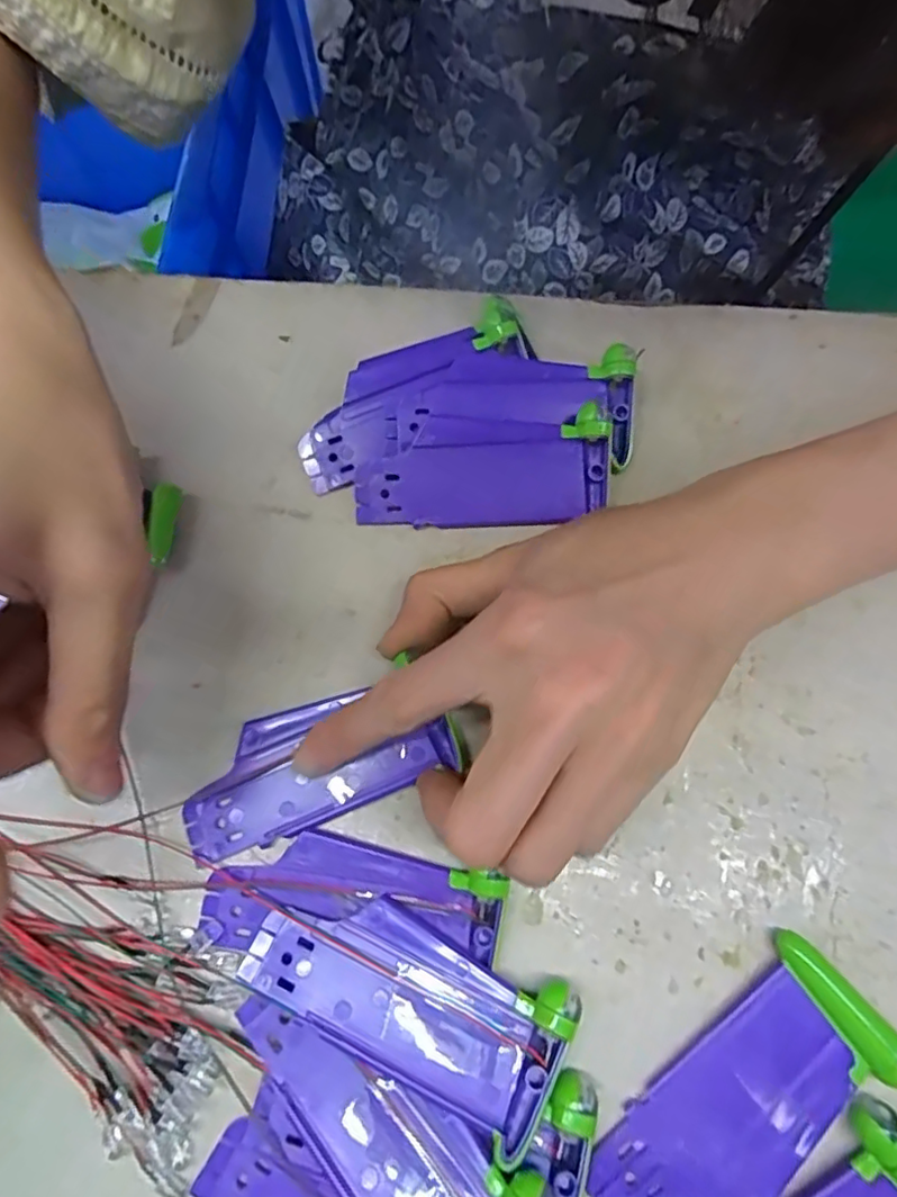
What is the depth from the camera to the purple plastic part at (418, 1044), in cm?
19.0
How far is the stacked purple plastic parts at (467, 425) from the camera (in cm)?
24.2
